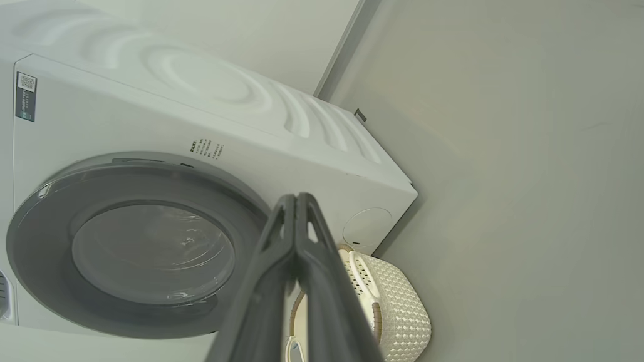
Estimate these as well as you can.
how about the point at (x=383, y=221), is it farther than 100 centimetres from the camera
No.
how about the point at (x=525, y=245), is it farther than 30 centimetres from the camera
Yes.
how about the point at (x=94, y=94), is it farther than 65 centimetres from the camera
No.
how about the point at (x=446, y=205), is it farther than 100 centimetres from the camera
No.
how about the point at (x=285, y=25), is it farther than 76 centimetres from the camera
Yes.
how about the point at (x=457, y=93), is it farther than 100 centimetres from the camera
No.
